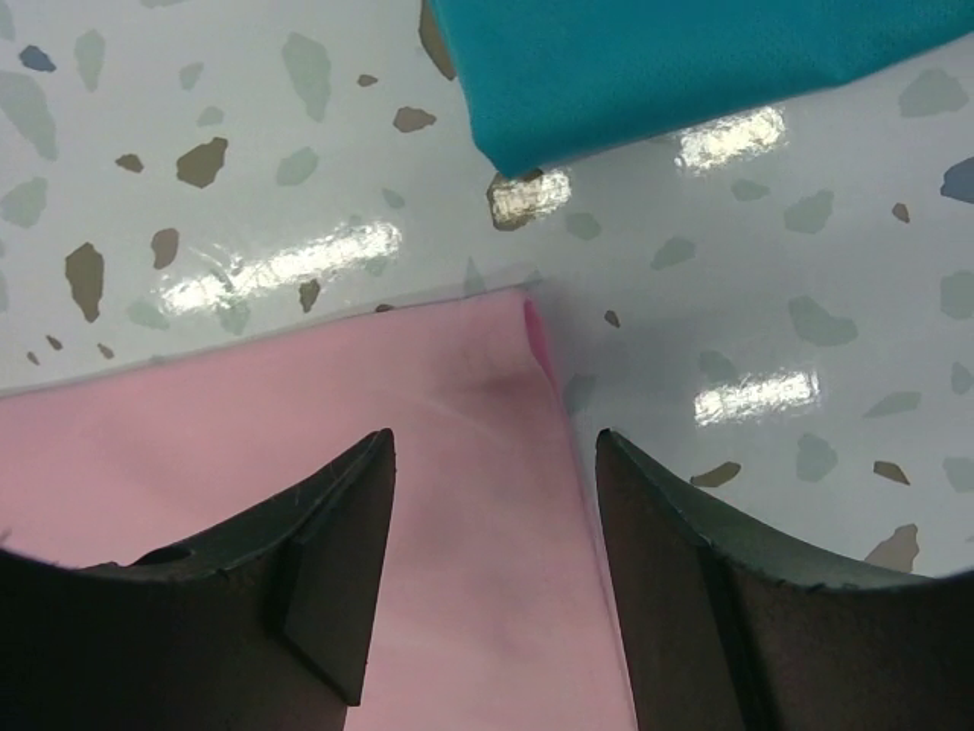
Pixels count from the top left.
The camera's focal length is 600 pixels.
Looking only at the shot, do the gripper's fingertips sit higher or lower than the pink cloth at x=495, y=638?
Higher.
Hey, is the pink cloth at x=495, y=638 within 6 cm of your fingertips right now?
No.
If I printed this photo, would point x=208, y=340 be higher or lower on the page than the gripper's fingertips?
Higher.
